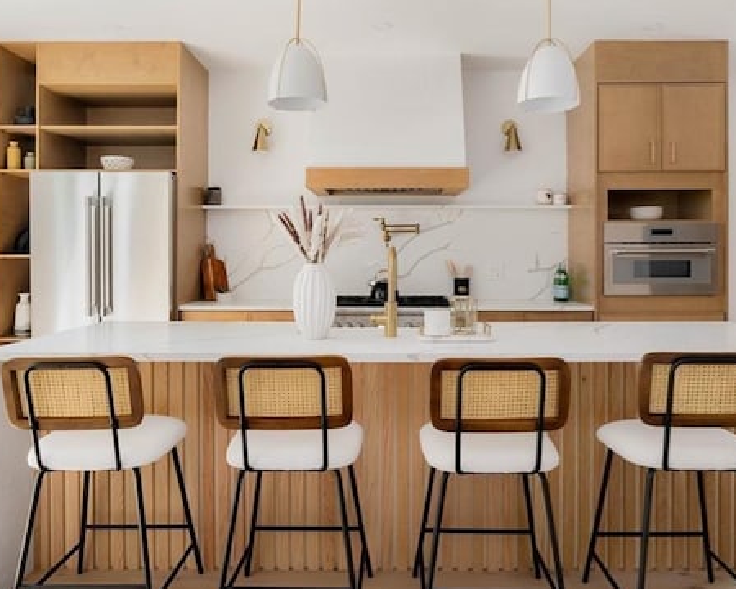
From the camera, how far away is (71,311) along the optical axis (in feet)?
14.0

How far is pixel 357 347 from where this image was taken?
225 centimetres

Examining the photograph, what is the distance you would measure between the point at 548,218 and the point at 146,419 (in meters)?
3.40

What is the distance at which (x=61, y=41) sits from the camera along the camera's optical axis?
4.25 meters

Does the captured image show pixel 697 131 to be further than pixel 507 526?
Yes

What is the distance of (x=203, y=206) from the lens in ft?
15.5

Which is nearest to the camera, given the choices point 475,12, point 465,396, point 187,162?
point 465,396

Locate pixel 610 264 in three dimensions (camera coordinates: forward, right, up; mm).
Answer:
(4188, 1543, 192)

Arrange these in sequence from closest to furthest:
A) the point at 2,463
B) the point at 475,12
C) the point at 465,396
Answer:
the point at 465,396
the point at 2,463
the point at 475,12

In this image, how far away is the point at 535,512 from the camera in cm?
249

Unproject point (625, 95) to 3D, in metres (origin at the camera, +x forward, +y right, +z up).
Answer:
(4.10, 1.61, 1.24)

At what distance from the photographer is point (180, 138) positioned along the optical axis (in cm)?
433

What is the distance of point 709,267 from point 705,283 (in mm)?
105

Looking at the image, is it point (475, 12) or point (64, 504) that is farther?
point (475, 12)

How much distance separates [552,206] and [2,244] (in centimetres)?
367

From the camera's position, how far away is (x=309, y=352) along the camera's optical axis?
2159mm

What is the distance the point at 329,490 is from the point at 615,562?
3.61 feet

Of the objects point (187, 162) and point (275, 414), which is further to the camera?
point (187, 162)

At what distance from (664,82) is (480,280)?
1.78 metres

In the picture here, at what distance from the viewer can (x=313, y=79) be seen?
244 cm

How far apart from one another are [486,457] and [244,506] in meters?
1.03

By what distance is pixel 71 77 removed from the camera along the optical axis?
4270 mm

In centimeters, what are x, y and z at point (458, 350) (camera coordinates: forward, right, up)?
(216, 30, -18)
